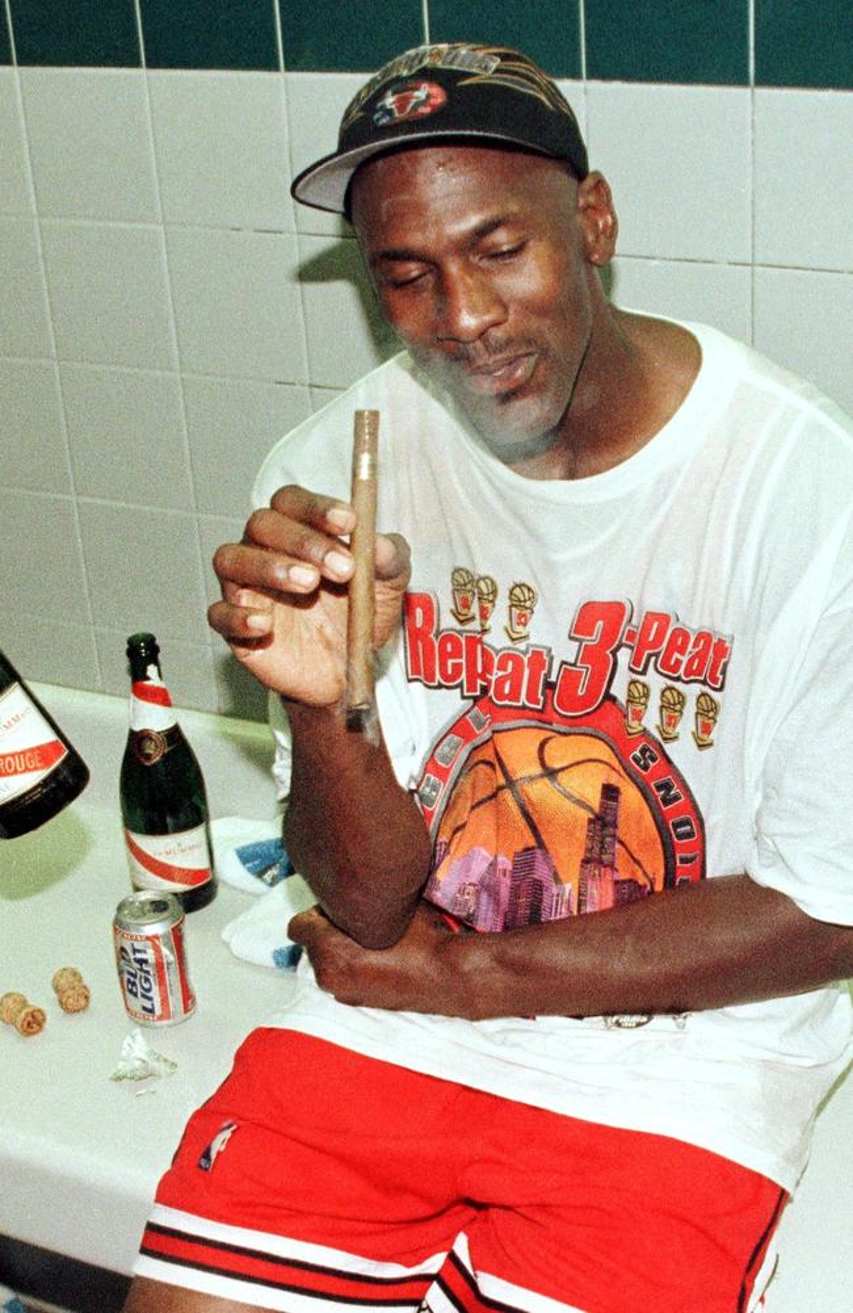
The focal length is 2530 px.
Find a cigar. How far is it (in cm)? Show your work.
Location: (362, 570)
Endpoints: (357, 725), (368, 410)
Apparent size = sqrt((368 - 357)^2 + (725 - 410)^2) = 315 px
Actual size ≈ 21.6 cm
Distance = focal length * actual size / apparent size = 2530 * 21.6 / 315 = 173.5 cm
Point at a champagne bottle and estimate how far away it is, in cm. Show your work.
Location: (162, 789)
Endpoints: (138, 634), (185, 910)
Apparent size = sqrt((185 - 138)^2 + (910 - 634)^2) = 280 px
Actual size ≈ 26.5 cm
Distance = focal length * actual size / apparent size = 2530 * 26.5 / 280 = 239.4 cm
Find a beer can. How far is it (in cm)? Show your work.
Location: (152, 959)
Endpoints: (142, 890), (162, 1024)
Apparent size = sqrt((162 - 142)^2 + (1024 - 890)^2) = 135 px
Actual size ≈ 11.8 cm
Distance = focal length * actual size / apparent size = 2530 * 11.8 / 135 = 221.1 cm
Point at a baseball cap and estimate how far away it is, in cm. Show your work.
Location: (445, 113)
Endpoints: (295, 179), (558, 89)
Apparent size = sqrt((558 - 295)^2 + (179 - 89)^2) = 278 px
Actual size ≈ 19.9 cm
Distance = focal length * actual size / apparent size = 2530 * 19.9 / 278 = 181.1 cm
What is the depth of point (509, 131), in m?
1.787
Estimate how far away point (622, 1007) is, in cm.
191.3
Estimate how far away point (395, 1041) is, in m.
1.971
